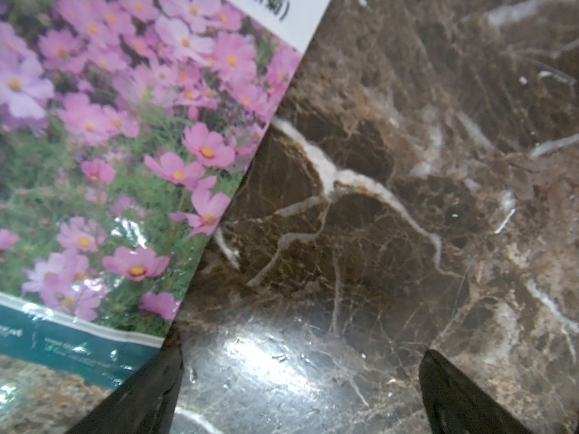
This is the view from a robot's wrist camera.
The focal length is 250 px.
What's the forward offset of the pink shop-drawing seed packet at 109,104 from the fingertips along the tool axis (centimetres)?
Around 1.8 centimetres to go.
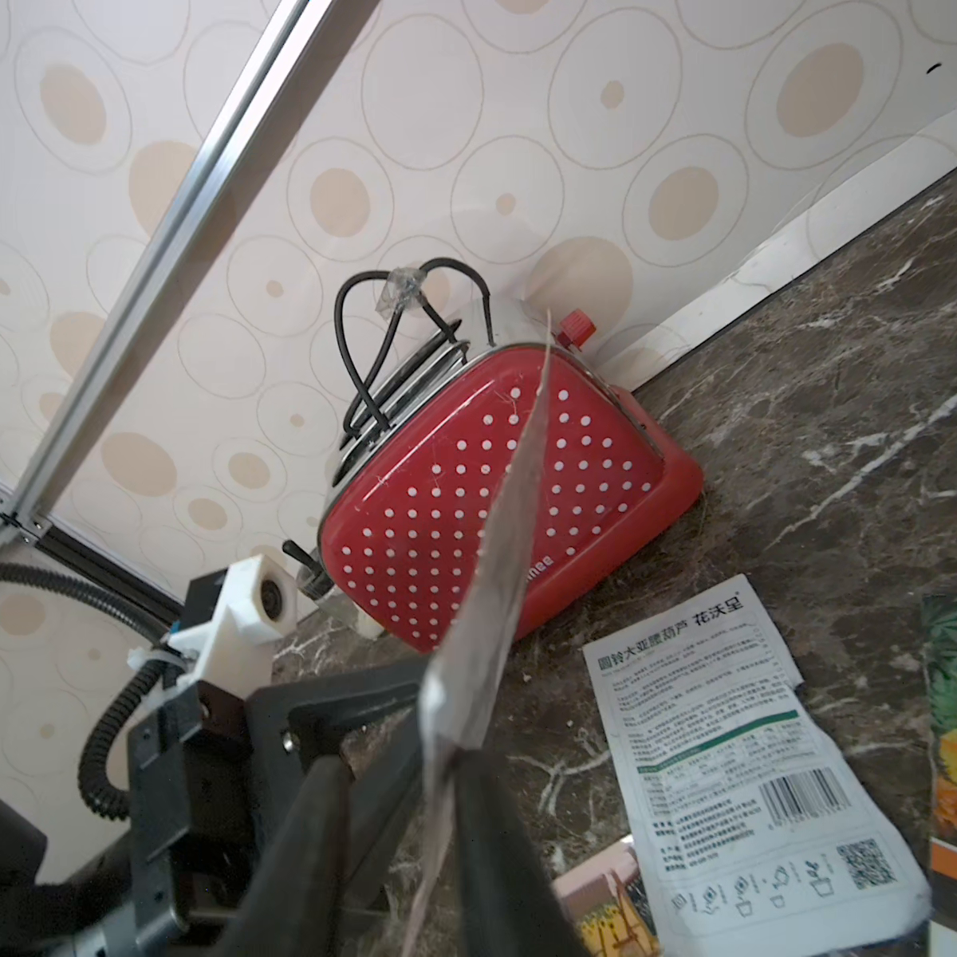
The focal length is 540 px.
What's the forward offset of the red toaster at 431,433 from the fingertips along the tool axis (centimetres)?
Around 27.5 centimetres to go.
